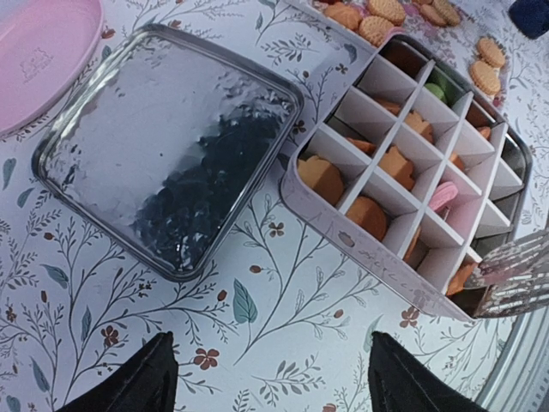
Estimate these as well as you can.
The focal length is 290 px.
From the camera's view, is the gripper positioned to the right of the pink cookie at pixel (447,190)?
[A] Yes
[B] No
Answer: [B]
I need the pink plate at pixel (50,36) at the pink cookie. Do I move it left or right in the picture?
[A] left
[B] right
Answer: [B]
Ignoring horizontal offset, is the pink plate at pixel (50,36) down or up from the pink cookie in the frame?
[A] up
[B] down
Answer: [A]
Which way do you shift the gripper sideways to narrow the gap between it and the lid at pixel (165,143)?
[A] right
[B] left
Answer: [B]
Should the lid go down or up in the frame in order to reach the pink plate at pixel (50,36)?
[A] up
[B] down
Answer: [A]
